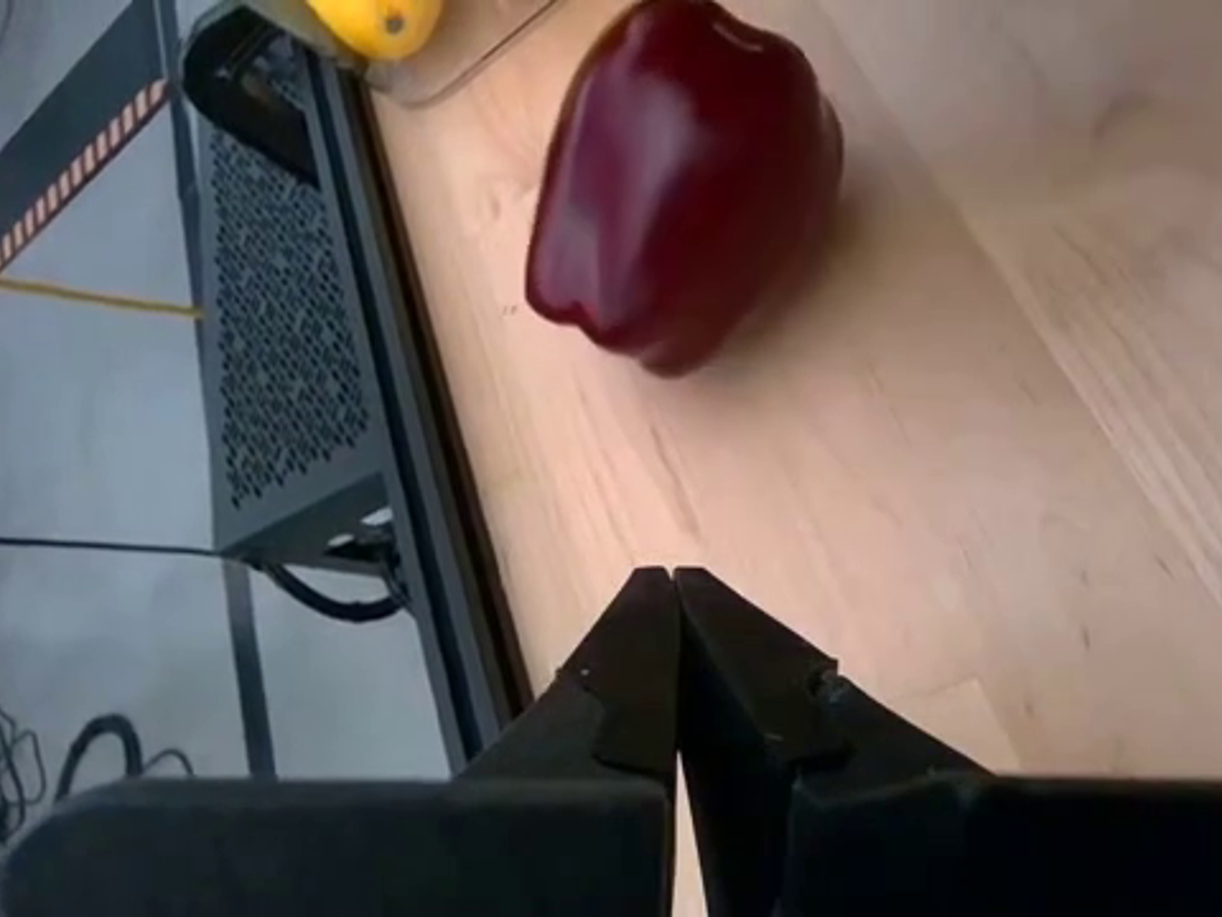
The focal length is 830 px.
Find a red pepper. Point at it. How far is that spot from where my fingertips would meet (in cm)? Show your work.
Where the fingertips would meet: pixel (683, 611), depth ≈ 11.0 cm
Red pepper: pixel (693, 166), depth ≈ 17.6 cm
Ahead = object depth - fingertip depth = 17.6 - 11.0 = 6.6 cm
Right of the fingertips ≈ 0.9 cm
Down from the fingertips ≈ -8.3 cm
Straight-line distance = √(ahead² + right² + down²) = √(6.6² + 0.9² + (-8.3)²) = 10.6 cm
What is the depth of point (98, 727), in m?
1.750
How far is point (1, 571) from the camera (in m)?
2.105
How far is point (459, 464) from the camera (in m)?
0.264
